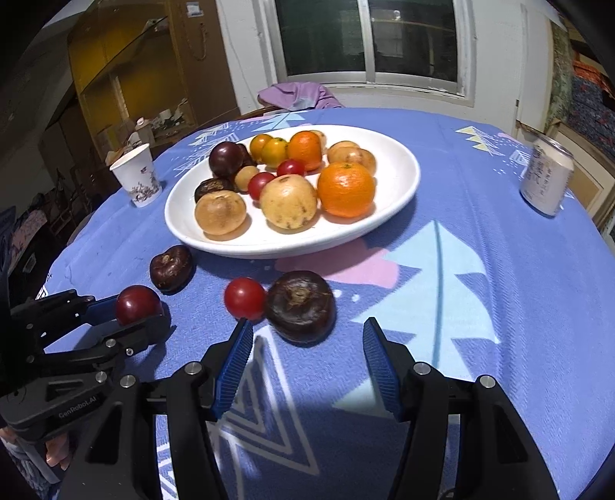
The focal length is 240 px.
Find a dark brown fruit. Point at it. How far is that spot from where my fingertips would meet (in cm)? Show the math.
Where the fingertips would meet: pixel (311, 327), depth ≈ 12.9 cm
Dark brown fruit: pixel (300, 306), depth ≈ 12.7 cm
Ahead = object depth - fingertip depth = 12.7 - 12.9 = -0.2 cm
Right of the fingertips ≈ -0.6 cm
Down from the fingertips ≈ -1.3 cm
Distance = √(ahead² + right² + down²) = √((-0.2)² + (-0.6)² + (-1.3)²) = 1.4 cm
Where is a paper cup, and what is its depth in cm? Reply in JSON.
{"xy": [135, 172], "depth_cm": 25.5}
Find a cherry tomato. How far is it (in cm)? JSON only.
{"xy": [257, 183], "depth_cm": 20.4}
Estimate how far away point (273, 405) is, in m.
0.110
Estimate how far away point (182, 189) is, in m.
0.231
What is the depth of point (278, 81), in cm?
115.0
